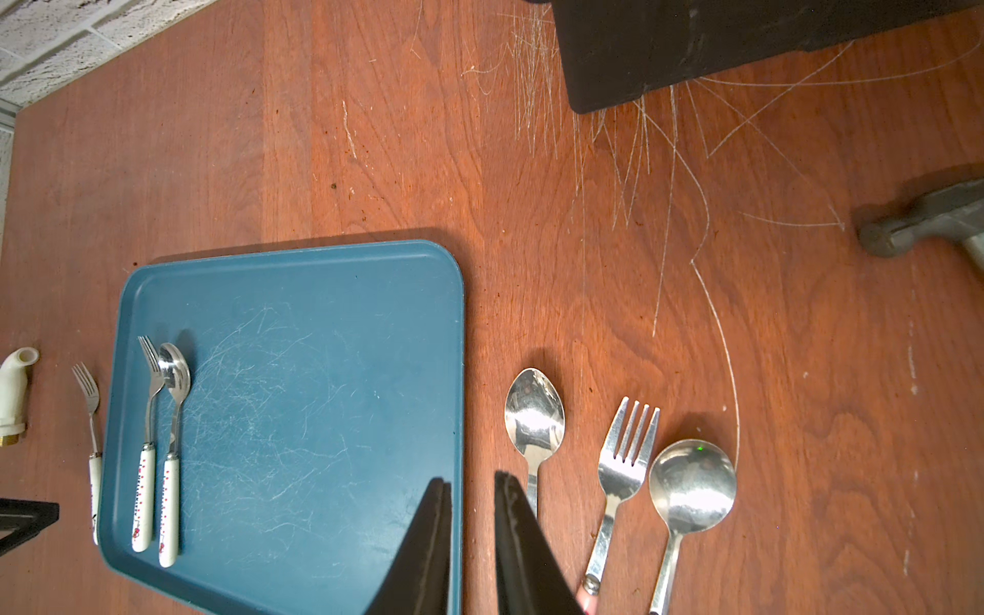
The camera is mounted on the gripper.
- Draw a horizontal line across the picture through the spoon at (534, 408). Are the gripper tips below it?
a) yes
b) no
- a
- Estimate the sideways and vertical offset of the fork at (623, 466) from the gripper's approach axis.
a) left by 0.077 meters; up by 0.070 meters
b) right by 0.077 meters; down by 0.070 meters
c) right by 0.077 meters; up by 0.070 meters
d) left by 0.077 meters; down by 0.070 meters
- b
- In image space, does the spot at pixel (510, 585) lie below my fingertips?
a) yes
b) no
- a
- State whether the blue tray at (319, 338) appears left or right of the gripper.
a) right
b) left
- b
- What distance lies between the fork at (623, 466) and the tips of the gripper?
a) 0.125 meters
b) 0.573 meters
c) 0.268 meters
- a
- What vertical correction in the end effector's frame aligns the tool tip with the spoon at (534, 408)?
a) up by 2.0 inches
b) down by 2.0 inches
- b
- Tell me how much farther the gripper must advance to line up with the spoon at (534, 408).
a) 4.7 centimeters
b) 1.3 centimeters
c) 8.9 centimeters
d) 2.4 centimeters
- c
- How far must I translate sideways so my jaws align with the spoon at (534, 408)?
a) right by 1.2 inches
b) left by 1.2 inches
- a
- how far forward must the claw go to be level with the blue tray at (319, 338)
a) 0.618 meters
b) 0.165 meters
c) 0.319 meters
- b
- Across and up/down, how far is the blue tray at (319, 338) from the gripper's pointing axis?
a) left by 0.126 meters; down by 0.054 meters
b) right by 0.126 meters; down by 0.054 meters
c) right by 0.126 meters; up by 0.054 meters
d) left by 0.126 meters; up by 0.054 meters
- a
